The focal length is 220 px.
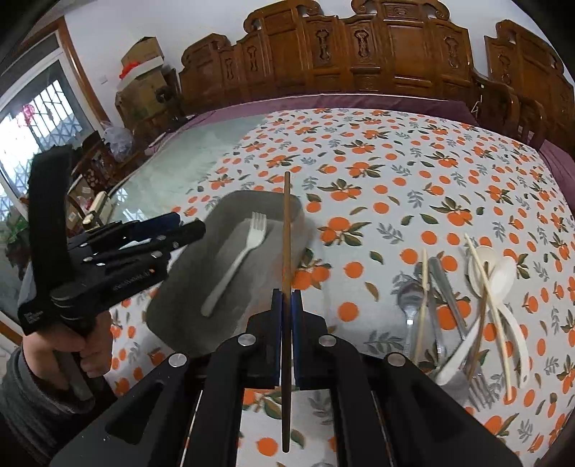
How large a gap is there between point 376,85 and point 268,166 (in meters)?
0.95

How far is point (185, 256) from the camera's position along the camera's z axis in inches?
9.84

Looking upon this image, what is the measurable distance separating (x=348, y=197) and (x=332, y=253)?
0.321 ft

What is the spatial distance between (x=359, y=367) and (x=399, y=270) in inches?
7.23

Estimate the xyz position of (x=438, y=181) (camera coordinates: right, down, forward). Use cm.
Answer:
(24.1, -9.6, 27.9)

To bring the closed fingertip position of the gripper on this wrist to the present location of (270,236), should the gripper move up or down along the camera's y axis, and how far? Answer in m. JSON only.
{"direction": "up", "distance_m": 0.044}

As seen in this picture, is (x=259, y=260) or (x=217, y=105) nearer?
(x=259, y=260)

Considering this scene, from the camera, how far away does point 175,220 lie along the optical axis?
0.21 metres

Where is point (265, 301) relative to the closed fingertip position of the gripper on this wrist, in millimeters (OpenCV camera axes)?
(-20, 18, 67)

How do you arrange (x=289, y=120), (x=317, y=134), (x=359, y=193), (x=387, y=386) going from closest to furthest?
1. (x=387, y=386)
2. (x=359, y=193)
3. (x=317, y=134)
4. (x=289, y=120)

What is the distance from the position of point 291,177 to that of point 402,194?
18.5cm

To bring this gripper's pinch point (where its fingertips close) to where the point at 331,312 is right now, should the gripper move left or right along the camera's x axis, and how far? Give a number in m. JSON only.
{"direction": "right", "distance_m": 0.045}

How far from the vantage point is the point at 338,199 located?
30.6 cm

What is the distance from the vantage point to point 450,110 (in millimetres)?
648

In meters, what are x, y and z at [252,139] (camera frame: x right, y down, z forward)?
(-0.087, -0.265, 0.524)

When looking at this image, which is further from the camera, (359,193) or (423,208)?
(359,193)

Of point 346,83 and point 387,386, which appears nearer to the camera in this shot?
point 387,386

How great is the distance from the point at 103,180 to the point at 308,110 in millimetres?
1556

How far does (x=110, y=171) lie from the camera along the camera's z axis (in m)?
1.20

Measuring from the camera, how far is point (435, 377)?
138 millimetres

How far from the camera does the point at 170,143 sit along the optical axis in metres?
0.79

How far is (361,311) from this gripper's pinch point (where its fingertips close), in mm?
110

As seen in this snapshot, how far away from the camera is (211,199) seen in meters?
0.40

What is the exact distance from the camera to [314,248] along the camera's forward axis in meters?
0.27

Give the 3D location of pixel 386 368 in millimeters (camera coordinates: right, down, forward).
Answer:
(35, 44, 62)

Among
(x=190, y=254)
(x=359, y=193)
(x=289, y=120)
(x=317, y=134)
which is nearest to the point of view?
(x=190, y=254)

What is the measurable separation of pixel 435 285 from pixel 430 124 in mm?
427
